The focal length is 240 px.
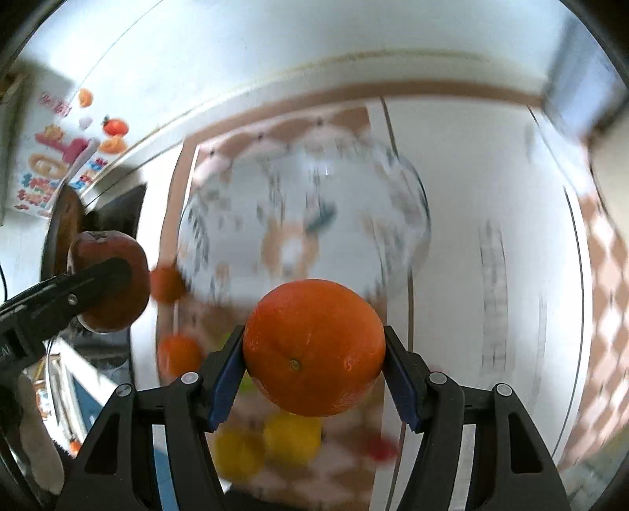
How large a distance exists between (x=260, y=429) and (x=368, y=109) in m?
0.404

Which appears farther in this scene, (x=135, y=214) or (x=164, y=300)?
(x=135, y=214)

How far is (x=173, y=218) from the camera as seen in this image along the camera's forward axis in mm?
319

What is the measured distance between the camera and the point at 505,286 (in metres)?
0.178

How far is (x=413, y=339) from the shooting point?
201 mm

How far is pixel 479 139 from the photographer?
202 millimetres

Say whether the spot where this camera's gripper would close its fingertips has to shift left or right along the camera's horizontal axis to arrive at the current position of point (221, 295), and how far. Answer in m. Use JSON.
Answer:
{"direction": "left", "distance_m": 0.097}

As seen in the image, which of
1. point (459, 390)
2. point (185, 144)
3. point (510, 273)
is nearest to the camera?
point (459, 390)

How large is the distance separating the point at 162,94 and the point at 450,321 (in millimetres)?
472

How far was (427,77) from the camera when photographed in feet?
0.723

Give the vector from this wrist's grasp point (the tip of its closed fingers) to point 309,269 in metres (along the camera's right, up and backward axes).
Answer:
(-0.004, 0.035, -0.104)

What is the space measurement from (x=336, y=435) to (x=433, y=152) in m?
0.315

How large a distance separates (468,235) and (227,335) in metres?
0.277

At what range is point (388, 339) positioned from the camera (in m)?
0.099

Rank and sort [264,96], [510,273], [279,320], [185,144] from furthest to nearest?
[185,144] → [264,96] → [510,273] → [279,320]

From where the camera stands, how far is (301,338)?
0.274ft

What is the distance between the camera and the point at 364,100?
0.825 ft

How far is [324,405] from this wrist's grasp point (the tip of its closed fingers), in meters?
0.049

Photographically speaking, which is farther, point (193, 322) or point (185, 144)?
point (185, 144)

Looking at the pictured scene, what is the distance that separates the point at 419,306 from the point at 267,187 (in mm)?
202

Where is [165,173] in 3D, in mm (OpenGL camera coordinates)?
(-262, 166, -351)

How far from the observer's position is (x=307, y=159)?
0.240 metres

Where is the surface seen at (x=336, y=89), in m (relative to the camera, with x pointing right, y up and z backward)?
(0.033, 0.241, -0.265)

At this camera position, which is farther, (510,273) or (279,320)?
(510,273)

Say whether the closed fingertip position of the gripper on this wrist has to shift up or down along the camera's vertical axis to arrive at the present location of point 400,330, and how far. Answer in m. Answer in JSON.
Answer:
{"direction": "down", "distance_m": 0.021}

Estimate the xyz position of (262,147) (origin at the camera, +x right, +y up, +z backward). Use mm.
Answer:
(-66, 156, -286)

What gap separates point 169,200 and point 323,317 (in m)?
0.359
